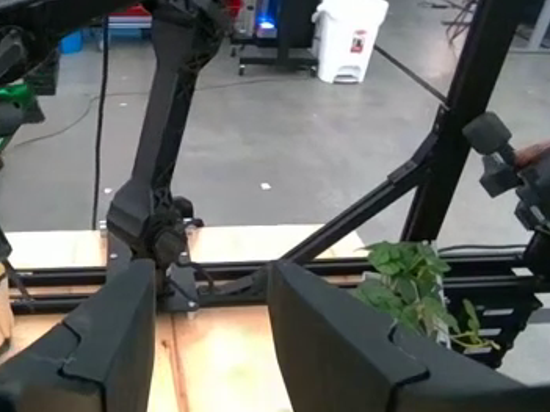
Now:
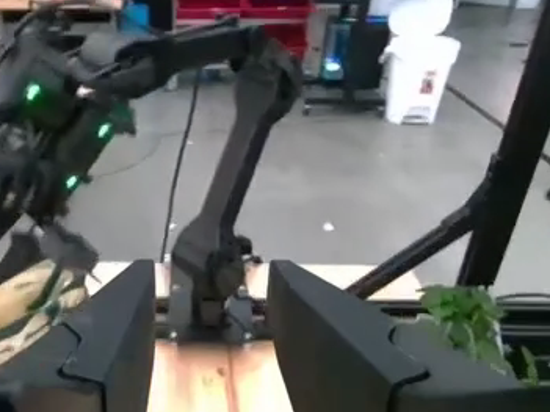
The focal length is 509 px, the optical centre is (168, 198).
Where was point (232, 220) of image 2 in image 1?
[167, 182]
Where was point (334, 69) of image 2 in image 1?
[268, 28]
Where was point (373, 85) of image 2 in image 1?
[306, 44]
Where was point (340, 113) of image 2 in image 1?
[274, 73]
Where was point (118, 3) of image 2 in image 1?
out of view
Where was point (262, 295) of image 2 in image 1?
[205, 260]
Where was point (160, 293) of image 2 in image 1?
[96, 264]
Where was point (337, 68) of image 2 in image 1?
[271, 27]
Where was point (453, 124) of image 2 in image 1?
[380, 83]
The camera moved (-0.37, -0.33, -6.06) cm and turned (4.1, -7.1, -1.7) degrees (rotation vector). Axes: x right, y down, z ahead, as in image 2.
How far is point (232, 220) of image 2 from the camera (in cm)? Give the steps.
In image 1: (167, 182)
Lens distortion: small
With the camera's turn undone = (167, 182) rotated by (-4.1, 7.1, 1.7) degrees = (230, 219)
Disparity in x = 230 - 232 = -2 px, too small to triangulate
Depth ~ 71.1 cm
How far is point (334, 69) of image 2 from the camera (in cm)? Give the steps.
In image 1: (268, 28)
Lens distortion: small
With the camera's turn undone = (268, 28) rotated by (-4.1, 7.1, 1.7) degrees = (337, 67)
Disparity in x = 337 - 334 = 3 px, too small to triangulate
Depth ~ 427.8 cm
